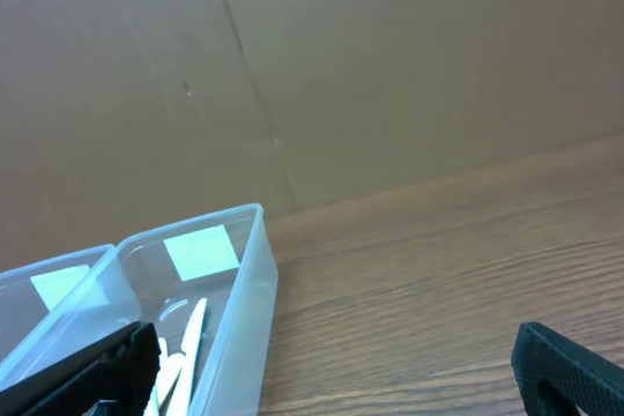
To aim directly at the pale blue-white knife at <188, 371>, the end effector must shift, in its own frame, down.
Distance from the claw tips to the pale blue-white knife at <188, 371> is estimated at 32.9 centimetres.
